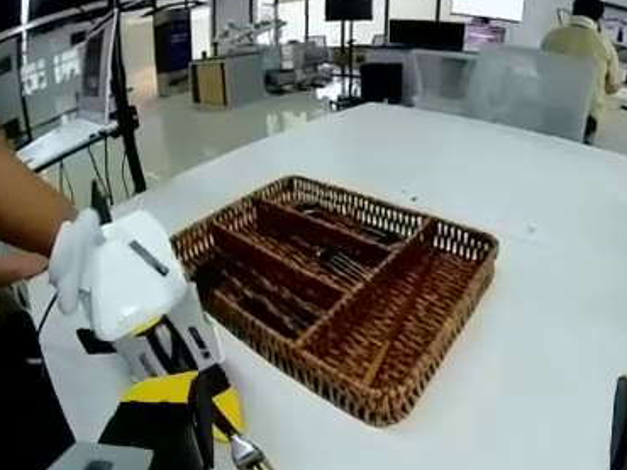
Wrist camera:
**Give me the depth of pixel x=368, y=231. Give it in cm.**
50 centimeters.

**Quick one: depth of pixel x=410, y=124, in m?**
0.99 meters.

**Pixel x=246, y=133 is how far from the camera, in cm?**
395 centimeters.

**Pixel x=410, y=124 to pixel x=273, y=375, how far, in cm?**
87 centimeters.

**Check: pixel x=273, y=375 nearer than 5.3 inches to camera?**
No.

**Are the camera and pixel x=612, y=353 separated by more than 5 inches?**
Yes.

